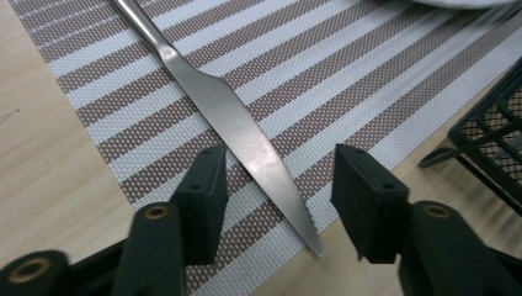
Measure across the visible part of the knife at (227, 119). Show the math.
True size ≈ 2.0 cm
Edge pixels: (215, 130), (244, 106)
Apparent size = √((244 - 215)² + (130 - 106)²) = 38 px
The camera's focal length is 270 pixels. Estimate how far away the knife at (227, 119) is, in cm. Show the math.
Distance from the camera = focal length · true size / apparent size = 270 · 2.0 / 38 = 14.2 cm
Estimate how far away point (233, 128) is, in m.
0.13
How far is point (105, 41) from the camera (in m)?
0.15
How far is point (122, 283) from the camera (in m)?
0.05
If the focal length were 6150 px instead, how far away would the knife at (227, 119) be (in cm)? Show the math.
Distance from the camera = focal length · true size / apparent size = 6150 · 2.0 / 38 = 323.7 cm
